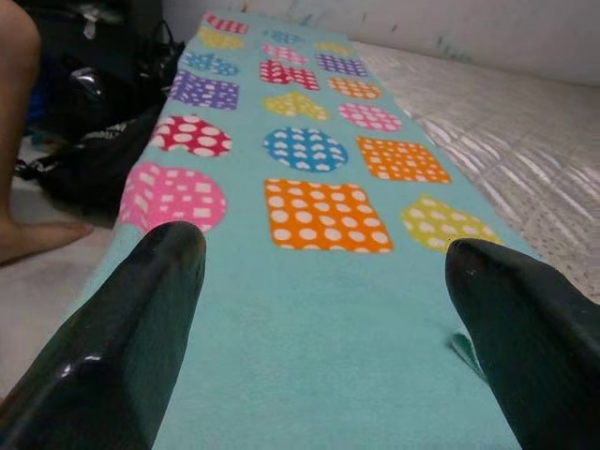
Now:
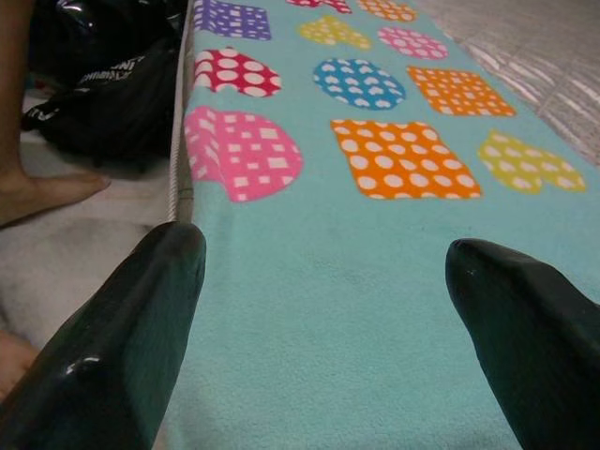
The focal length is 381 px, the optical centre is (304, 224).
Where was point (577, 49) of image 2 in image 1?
[533, 129]
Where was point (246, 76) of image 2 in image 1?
[200, 139]
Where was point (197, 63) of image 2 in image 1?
[158, 126]
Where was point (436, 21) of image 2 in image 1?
[400, 99]
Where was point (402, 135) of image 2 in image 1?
[332, 195]
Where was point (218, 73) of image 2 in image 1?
[175, 135]
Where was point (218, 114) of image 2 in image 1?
[162, 170]
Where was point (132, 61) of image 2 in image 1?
[125, 123]
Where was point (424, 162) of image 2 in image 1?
[344, 219]
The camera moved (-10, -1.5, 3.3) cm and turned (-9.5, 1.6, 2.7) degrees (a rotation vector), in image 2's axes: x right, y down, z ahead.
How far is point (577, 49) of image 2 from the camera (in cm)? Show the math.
Match in image 1: (533, 129)
Lens distortion: small
With the camera's turn undone = (533, 129) rotated by (9.5, -1.6, -2.7) degrees = (525, 49)
Shift in x = 525 - 577 = -52 px
Pixels from centre = 525 - 304 = 221 px
Depth = (focal length · move right - pixels from centre · move ahead) / shift = (381 · (-10) - 221 · 3.3) / (-52) = (-3810 - 729.3) / (-52) = -4539.3 / (-52) = 87.3 cm
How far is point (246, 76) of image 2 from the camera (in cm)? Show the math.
Match in image 1: (200, 139)
Lens distortion: small
With the camera's turn undone = (200, 139) rotated by (9.5, -1.6, -2.7) degrees = (177, 74)
Shift in x = 177 - 246 = -69 px
Pixels from centre = 177 - 304 = -127 px
Depth = (focal length · move right - pixels from centre · move ahead) / shift = (381 · (-10) - (-127) · 3.3) / (-69) = (-3810 - (-419.1)) / (-69) = -3390.9 / (-69) = 49.1 cm
